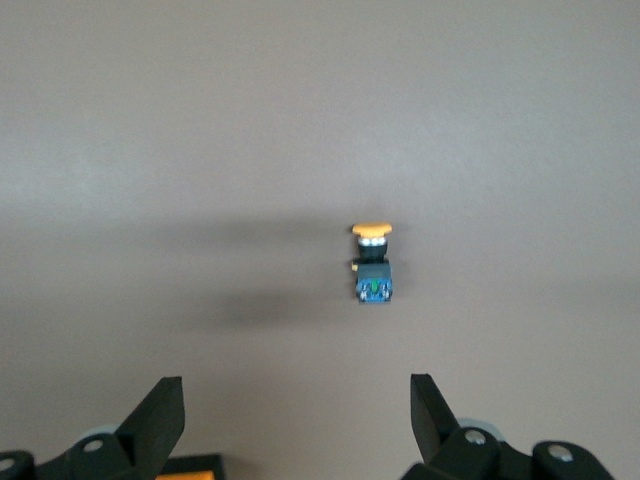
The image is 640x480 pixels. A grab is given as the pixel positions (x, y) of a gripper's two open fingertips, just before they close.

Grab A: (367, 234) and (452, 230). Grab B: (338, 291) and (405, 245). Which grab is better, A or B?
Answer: B

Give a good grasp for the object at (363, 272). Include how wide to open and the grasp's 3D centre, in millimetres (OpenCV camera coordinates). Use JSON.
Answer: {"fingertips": [[342, 261], [399, 259]], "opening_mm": 59, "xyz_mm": [50, 19, 400]}

